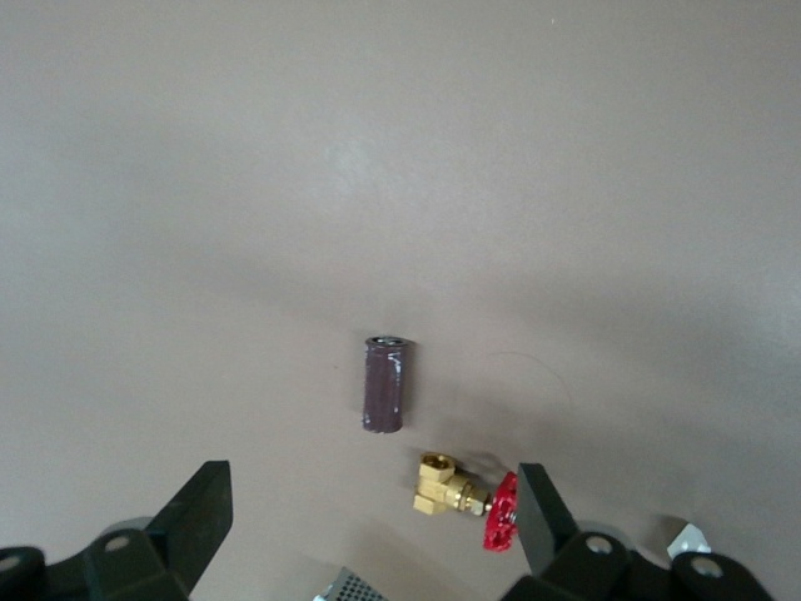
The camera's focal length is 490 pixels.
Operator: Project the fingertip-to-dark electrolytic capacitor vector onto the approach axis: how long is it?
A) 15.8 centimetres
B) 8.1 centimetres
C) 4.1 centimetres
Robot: A)
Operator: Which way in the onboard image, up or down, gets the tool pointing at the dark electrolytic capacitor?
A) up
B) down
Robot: A)
